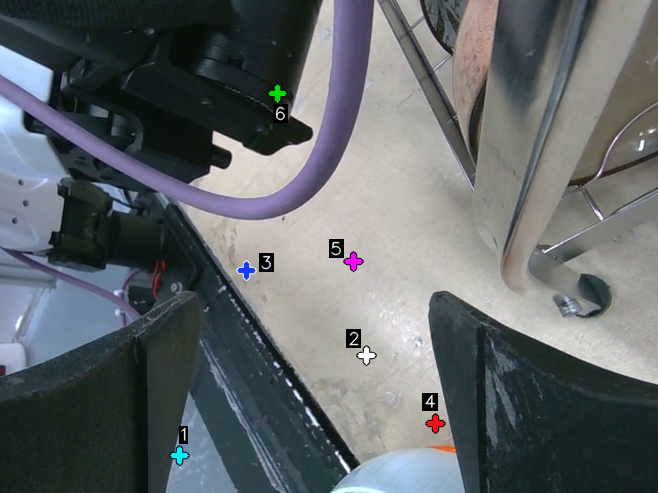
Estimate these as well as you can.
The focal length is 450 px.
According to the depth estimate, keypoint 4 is 283 mm from the camera.
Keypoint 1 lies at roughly 448 mm from the camera.
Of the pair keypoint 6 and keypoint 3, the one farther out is keypoint 3.
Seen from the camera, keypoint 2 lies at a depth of 327 mm.
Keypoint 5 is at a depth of 350 mm.
